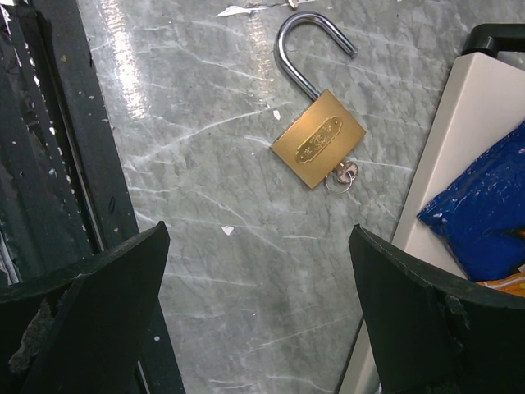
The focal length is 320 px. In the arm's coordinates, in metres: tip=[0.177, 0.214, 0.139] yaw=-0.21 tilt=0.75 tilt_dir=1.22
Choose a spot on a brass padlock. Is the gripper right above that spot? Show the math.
Brass padlock: at (317, 141)
Going straight down, the gripper lands at: (244, 197)
Gap right in the picture ≈ 0.058 m
Gap up in the picture ≈ 0.047 m
Picture right, in the arm's axes = (cos(yaw), sin(yaw)) = (cos(-0.21), sin(-0.21)) = (0.978, -0.208)
Picture up, in the arm's axes = (-sin(yaw), cos(yaw)) = (0.208, 0.978)
Move = gap right * picture right + gap up * picture up = 0.058 * (0.978, -0.208) + 0.047 * (0.208, 0.978) = (0.067, 0.034) m
Goal = tip + move = (0.177, 0.214) + (0.067, 0.034) = (0.244, 0.248) m
Length of the move = sqrt(0.067^2 + 0.034^2) = 0.075 m
Lined up (within 0.02 m)? 0.075 >= 0.02, so no
